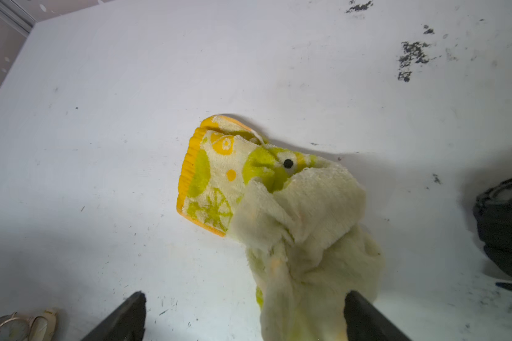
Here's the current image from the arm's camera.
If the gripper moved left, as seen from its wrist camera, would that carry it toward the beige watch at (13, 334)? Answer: yes
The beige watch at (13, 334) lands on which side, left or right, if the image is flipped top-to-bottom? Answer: left
